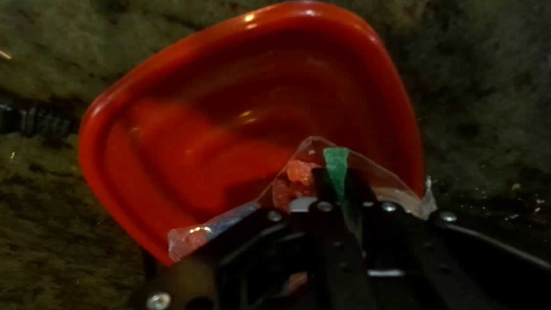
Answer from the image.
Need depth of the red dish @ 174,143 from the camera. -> 16.8 cm
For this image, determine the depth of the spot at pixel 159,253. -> 19.6 cm
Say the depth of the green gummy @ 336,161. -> 15.6 cm
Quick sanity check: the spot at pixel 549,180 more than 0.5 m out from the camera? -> nope
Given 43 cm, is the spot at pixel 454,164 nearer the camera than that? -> yep
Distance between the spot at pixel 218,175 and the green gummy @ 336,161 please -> 6.2 cm
